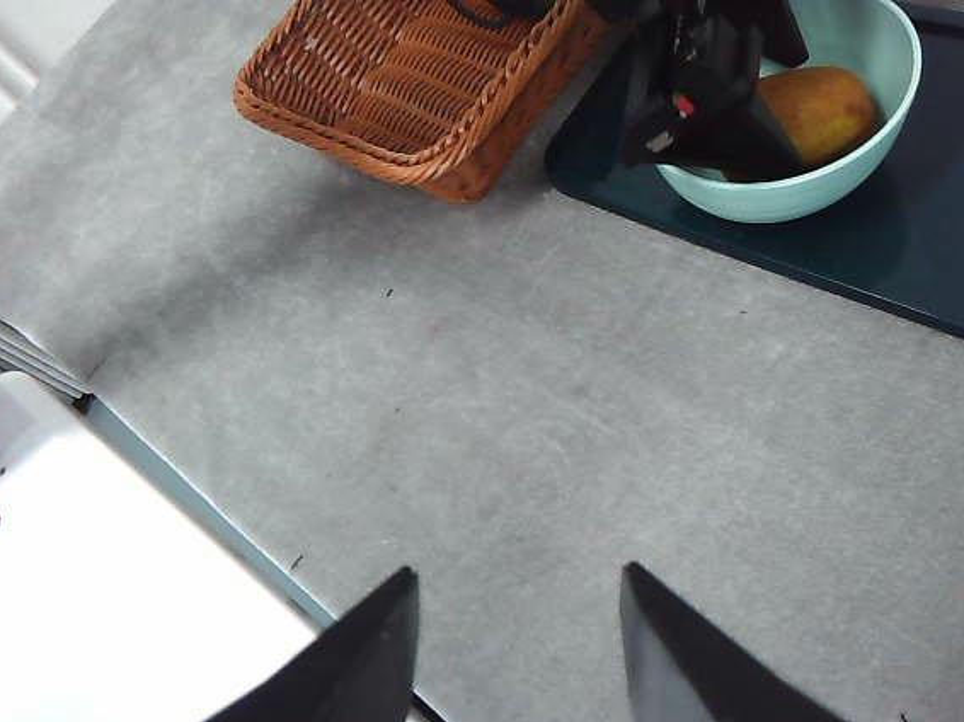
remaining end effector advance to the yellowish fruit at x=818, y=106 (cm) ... 25.4
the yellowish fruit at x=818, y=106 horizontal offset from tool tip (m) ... right by 0.130
